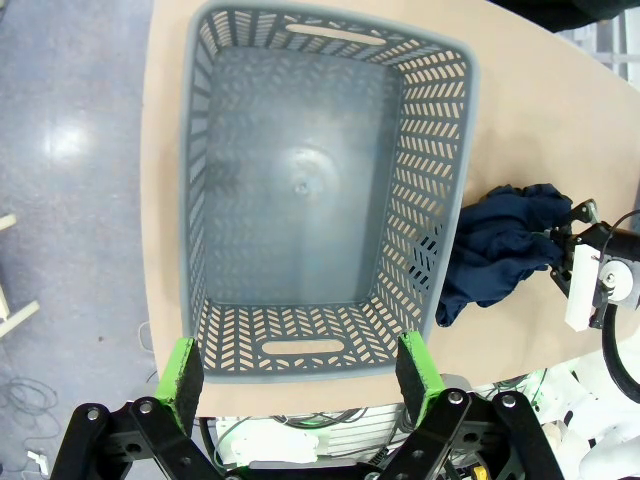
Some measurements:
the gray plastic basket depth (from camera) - 14.6 inches
